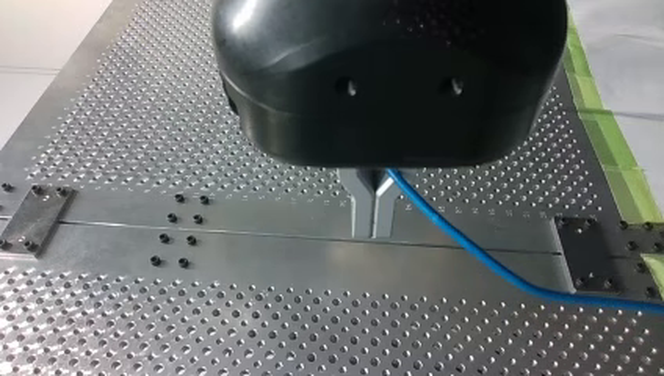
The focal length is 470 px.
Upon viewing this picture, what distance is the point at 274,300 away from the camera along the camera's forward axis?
19.32 inches

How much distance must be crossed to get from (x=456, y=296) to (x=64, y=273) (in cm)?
41.4

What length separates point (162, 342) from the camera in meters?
0.459

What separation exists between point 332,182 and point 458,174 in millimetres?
162

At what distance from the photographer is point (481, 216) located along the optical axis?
0.568m

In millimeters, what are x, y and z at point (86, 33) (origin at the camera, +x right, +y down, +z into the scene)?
(-426, -288, 812)

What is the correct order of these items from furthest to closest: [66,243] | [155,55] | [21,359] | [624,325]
[155,55]
[66,243]
[624,325]
[21,359]

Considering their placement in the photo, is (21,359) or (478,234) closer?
(21,359)

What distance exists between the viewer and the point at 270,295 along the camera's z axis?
49.3 centimetres

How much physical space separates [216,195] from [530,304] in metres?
0.375

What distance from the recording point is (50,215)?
0.552m

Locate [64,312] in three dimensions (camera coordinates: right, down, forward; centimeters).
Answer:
(-27.3, 11.0, 47.9)

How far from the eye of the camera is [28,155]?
618 millimetres

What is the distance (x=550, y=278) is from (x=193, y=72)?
582mm

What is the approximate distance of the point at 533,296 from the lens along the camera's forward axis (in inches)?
19.63

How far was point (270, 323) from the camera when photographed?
473 millimetres

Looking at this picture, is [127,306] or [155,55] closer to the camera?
[127,306]

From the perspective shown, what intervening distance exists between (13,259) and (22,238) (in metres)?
0.024

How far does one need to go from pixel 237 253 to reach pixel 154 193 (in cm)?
14.1

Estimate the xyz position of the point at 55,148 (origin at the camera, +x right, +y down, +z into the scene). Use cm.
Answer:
(-37.1, -7.2, 62.9)

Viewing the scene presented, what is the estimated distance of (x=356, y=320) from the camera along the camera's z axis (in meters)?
0.480

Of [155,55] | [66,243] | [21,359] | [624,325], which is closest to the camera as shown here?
[21,359]
